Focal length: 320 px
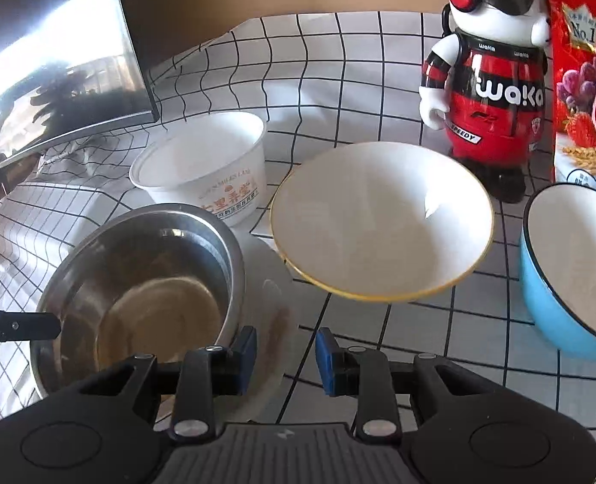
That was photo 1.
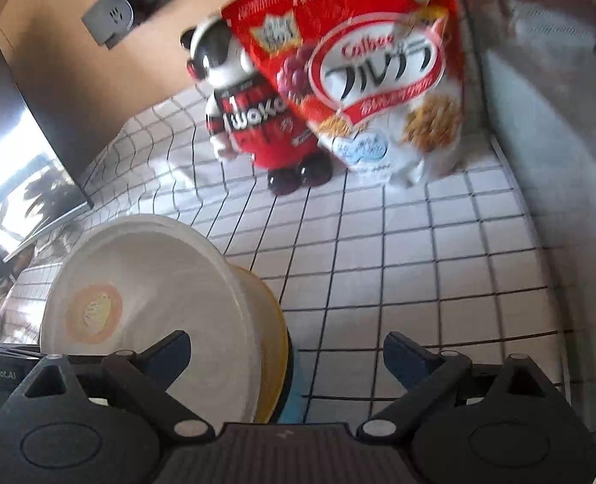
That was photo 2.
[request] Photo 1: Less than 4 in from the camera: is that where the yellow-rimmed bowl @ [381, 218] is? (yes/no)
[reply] no
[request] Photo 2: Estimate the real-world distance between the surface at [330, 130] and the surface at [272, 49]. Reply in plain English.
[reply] Straight-line distance, the surface at [330, 130] to the surface at [272, 49]: 4.0 in.
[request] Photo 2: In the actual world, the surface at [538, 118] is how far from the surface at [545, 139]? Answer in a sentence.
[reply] The 3D distance between the surface at [538, 118] and the surface at [545, 139] comes to 0.7 in.
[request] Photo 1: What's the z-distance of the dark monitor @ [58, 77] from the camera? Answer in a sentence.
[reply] Measured from the camera, the dark monitor @ [58, 77] is 14.2 in away.
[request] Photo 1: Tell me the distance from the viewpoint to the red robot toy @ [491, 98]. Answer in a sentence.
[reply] In camera coordinates, the red robot toy @ [491, 98] has a depth of 8.1 in.
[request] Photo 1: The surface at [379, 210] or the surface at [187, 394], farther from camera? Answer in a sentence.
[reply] As for the surface at [379, 210] and the surface at [187, 394], the farther away is the surface at [379, 210].
